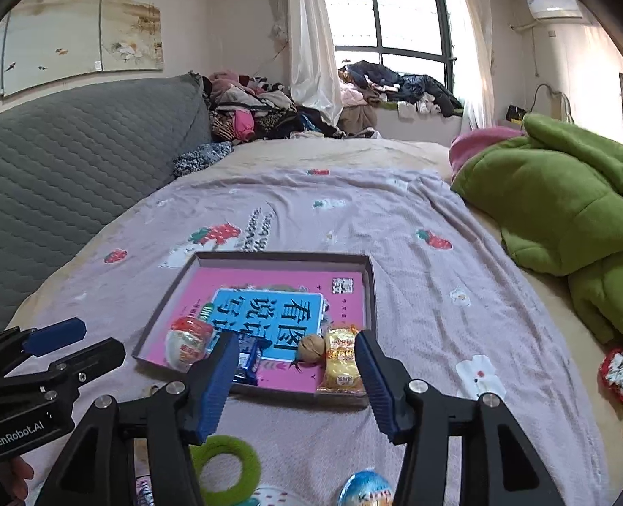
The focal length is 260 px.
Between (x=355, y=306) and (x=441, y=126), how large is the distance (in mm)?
2730

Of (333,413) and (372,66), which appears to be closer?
(333,413)

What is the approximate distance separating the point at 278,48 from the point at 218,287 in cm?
254.4

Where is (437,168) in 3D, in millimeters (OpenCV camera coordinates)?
(506, -344, 914)

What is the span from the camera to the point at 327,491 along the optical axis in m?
0.156

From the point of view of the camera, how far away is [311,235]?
50.8 cm

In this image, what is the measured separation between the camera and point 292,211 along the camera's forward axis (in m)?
0.589

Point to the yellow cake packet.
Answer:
[341, 362]

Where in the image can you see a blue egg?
(365, 498)

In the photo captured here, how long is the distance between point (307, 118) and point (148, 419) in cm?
205.9

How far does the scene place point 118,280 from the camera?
42.2 cm

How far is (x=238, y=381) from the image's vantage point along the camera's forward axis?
0.836ft

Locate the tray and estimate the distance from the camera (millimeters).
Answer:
[371,287], 352 millimeters

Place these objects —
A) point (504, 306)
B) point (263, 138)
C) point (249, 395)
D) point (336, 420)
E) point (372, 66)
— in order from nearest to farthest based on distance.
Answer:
1. point (336, 420)
2. point (249, 395)
3. point (504, 306)
4. point (263, 138)
5. point (372, 66)

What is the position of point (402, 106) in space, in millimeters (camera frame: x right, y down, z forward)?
(929, -1495, 2214)

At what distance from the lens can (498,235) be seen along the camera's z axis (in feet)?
1.581

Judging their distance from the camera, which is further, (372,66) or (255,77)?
(372,66)

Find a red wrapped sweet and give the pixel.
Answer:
[615,374]

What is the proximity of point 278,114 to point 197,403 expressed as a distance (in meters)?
1.932

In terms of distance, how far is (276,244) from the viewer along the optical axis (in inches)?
19.39

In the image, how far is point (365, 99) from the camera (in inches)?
87.29
